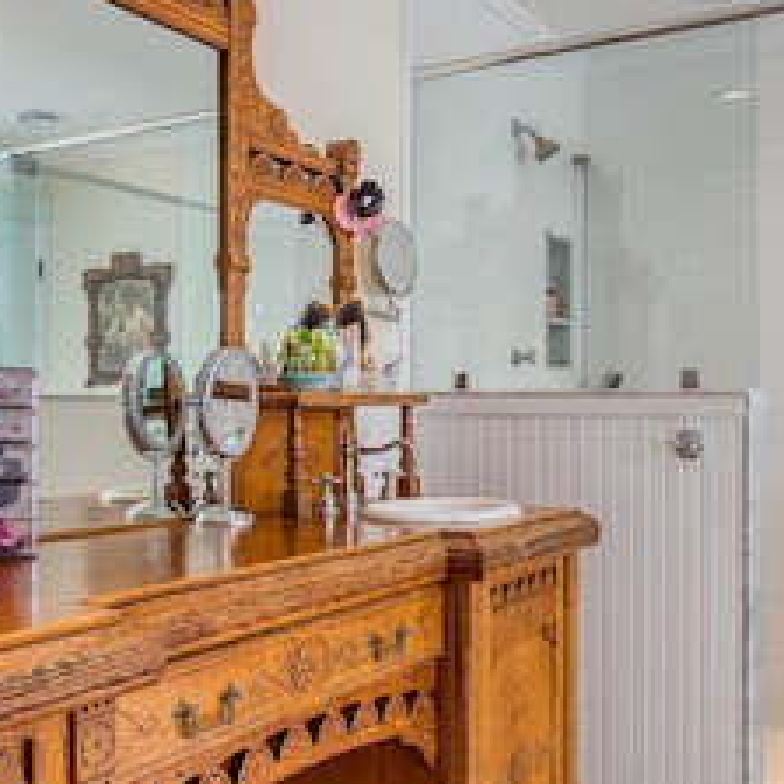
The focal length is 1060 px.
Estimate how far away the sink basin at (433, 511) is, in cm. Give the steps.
Opposite edges: (362, 513), (523, 513)
True span ≈ 34.0 cm
Span in the image = 523 - 362 = 161 px
Distance from the camera = focal length * true span / span in the image = 1060 * 34.0 / 161 = 223.9 cm
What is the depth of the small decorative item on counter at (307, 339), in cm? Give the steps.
Opposite edges: (310, 300), (310, 388)
True span ≈ 19.9 cm
Span in the image = 388 - 300 = 88 px
Distance from the camera = focal length * true span / span in the image = 1060 * 19.9 / 88 = 239.7 cm
